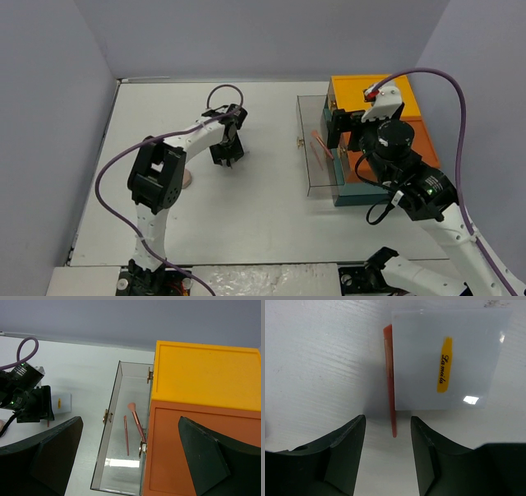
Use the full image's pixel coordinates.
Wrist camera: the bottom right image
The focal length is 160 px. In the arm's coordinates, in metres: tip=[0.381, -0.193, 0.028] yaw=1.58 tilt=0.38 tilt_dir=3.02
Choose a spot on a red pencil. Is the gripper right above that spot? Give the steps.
Red pencil: pixel (389, 373)
Going straight down, the gripper lands at: (387, 416)
Offset right in the image ~ 0.001 m
Offset up in the image ~ 0.045 m
Image right, in the arm's axes = (cos(yaw), sin(yaw)) = (cos(1.58), sin(1.58)) = (-0.009, 1.000)
Image up, in the arm's axes = (-sin(yaw), cos(yaw)) = (-1.000, -0.009)
Move = offset right * image right + offset up * image up = 0.001 * (-0.009, 1.000) + 0.045 * (-1.000, -0.009) = (-0.045, 0.001) m
Target = tip + move = (0.381, -0.193) + (-0.045, 0.001) = (0.336, -0.192) m
Distance to move = sqrt((-0.045)**2 + 0.001**2) = 0.045 m
Lined up (within 0.02 m)? 0.045 >= 0.02, so no
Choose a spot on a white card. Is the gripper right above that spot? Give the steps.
White card: pixel (469, 353)
Going straight down, the gripper lands at: (387, 416)
Offset right in the image ~ 0.059 m
Offset up in the image ~ 0.062 m
Image right, in the arm's axes = (cos(yaw), sin(yaw)) = (cos(1.58), sin(1.58)) = (-0.009, 1.000)
Image up, in the arm's axes = (-sin(yaw), cos(yaw)) = (-1.000, -0.009)
Move = offset right * image right + offset up * image up = 0.059 * (-0.009, 1.000) + 0.062 * (-1.000, -0.009) = (-0.063, 0.058) m
Target = tip + move = (0.381, -0.193) + (-0.063, 0.058) = (0.318, -0.135) m
Distance to move = sqrt((-0.063)**2 + 0.058**2) = 0.086 m
Lined up (within 0.02 m)? 0.086 >= 0.02, so no
